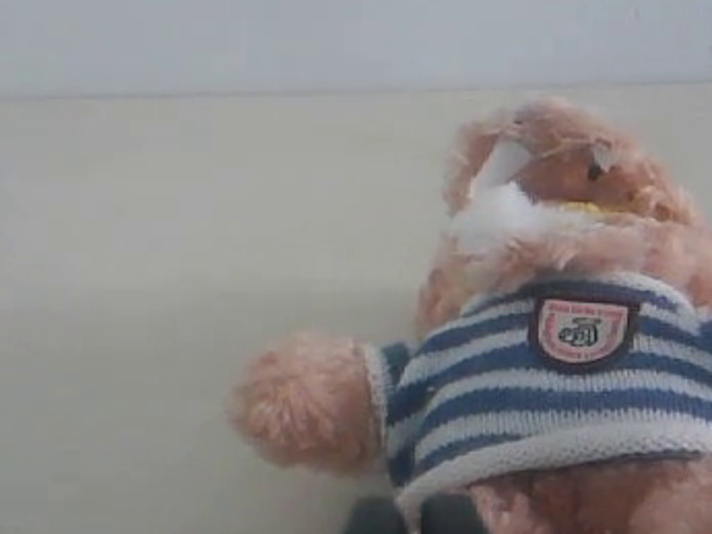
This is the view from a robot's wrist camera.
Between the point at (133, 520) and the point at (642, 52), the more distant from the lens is the point at (642, 52).
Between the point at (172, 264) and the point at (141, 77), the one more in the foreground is the point at (172, 264).
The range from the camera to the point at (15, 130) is 666 mm.
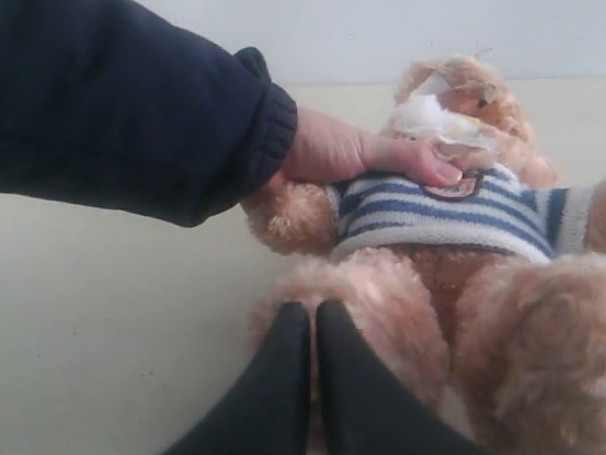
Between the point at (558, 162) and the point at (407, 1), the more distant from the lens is the point at (407, 1).
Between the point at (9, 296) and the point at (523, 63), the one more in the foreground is the point at (9, 296).
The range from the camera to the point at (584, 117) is 555 mm.
